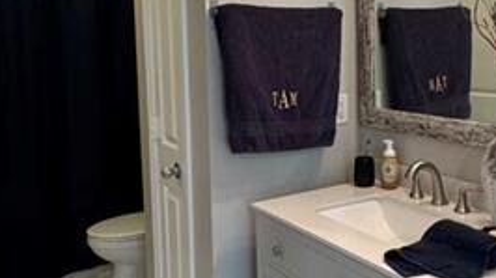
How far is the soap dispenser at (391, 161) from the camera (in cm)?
210.8
